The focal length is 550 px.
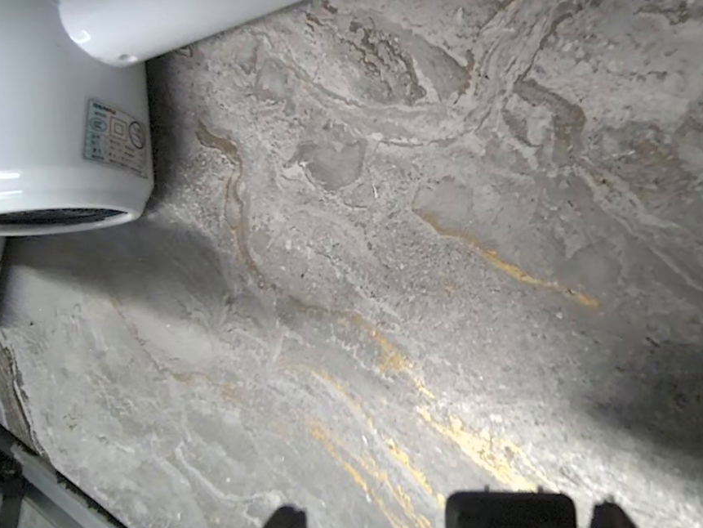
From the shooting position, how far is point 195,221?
0.812 ft

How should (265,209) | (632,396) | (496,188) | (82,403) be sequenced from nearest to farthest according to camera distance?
1. (632,396)
2. (496,188)
3. (265,209)
4. (82,403)

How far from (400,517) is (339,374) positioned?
49 millimetres

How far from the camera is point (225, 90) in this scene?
0.238m

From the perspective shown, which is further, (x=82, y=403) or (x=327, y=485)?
(x=82, y=403)

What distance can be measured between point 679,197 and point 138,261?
225 millimetres

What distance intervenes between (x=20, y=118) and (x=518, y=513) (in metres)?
0.220

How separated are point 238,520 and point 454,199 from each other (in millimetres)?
146

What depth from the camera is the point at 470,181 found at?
6.81 inches

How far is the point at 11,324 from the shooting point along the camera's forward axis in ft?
1.076

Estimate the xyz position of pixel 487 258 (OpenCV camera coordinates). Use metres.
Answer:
(0.044, -0.002, 0.170)

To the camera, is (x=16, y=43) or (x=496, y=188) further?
(x=16, y=43)

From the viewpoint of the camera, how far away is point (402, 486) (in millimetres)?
188

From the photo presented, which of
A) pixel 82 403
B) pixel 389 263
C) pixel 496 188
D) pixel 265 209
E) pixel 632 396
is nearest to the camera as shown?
pixel 632 396

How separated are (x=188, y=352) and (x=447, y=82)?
0.151 meters

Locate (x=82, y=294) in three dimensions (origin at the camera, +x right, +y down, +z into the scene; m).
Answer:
(-0.124, 0.012, 0.292)

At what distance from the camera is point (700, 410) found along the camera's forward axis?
134mm

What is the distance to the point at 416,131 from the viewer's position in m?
0.185

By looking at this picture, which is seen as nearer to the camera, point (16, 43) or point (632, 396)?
point (632, 396)

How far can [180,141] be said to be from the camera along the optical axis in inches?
9.99

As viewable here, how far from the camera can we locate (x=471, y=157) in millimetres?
173

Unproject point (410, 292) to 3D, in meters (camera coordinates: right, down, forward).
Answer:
(0.021, 0.008, 0.186)

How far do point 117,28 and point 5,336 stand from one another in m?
0.186
